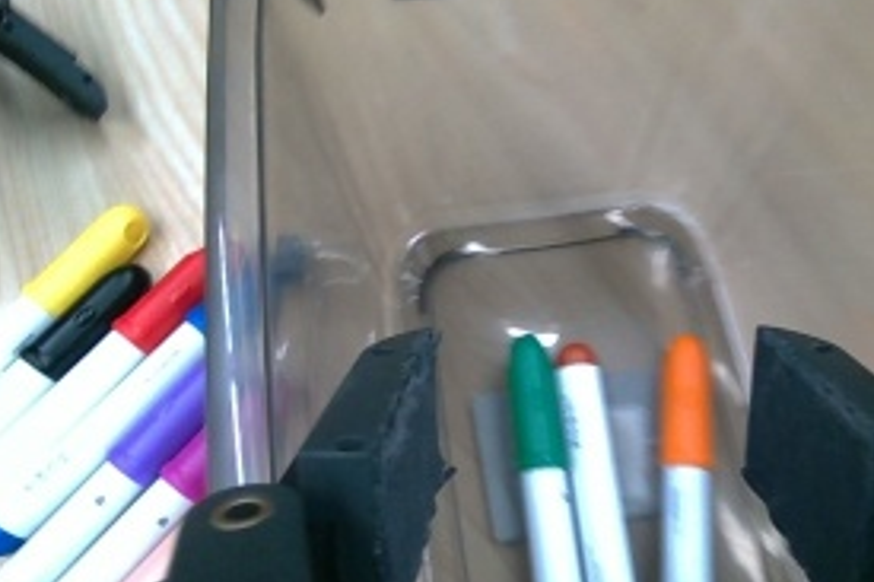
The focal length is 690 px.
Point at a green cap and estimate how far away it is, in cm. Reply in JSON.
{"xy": [535, 405], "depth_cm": 22.8}
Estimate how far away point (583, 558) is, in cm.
21.5
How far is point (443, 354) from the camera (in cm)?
25.1
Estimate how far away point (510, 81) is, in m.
0.215
